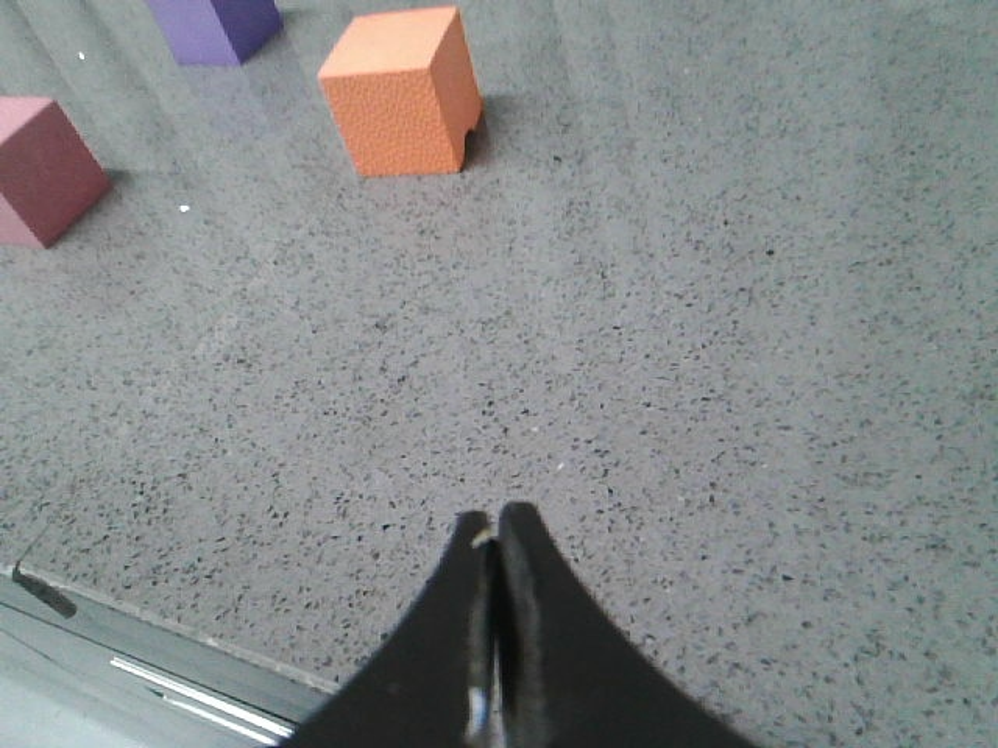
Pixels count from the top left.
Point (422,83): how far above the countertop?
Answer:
2.0 inches
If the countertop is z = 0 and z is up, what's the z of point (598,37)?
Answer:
0.0 inches
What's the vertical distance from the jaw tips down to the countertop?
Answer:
4.8 inches
